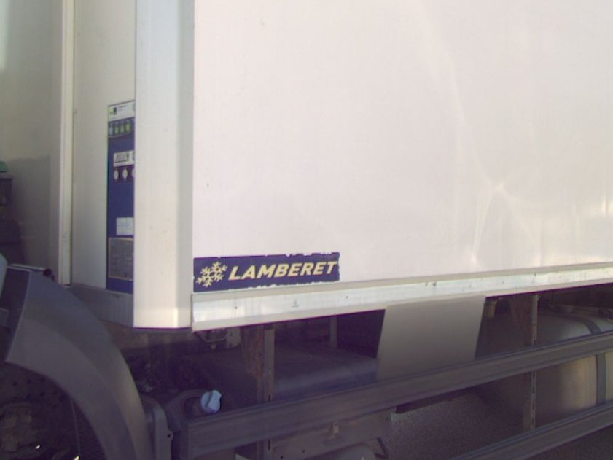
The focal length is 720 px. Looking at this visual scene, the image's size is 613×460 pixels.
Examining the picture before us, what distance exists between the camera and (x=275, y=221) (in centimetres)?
216

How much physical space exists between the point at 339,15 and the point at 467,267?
108 cm

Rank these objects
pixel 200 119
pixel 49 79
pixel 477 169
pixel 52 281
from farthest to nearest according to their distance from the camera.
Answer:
pixel 477 169
pixel 52 281
pixel 200 119
pixel 49 79

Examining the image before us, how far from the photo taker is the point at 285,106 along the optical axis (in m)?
2.18

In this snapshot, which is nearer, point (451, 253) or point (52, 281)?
point (52, 281)

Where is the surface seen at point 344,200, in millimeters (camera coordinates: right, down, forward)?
(127, -97, 2459)

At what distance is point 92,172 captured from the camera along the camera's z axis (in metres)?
2.41

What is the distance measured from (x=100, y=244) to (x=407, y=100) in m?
1.20

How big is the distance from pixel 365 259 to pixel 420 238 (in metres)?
0.30

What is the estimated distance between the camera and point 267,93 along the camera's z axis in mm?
2133

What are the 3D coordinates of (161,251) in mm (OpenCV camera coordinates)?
(-428, 61, 2120)

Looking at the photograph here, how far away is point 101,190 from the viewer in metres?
2.43

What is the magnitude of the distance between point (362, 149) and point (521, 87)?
1021 mm

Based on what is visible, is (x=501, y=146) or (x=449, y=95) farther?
(x=501, y=146)

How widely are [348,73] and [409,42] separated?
330 millimetres

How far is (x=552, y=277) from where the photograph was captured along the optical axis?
3239 mm

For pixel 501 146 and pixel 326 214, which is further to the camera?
pixel 501 146

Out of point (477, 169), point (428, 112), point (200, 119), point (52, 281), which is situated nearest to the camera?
point (200, 119)

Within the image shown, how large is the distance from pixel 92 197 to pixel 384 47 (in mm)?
1134

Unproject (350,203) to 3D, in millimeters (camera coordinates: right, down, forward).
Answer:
(149, -89, 2474)

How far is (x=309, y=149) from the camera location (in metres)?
2.27

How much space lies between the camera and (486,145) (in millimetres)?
2987

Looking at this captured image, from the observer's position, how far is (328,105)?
2.39 m
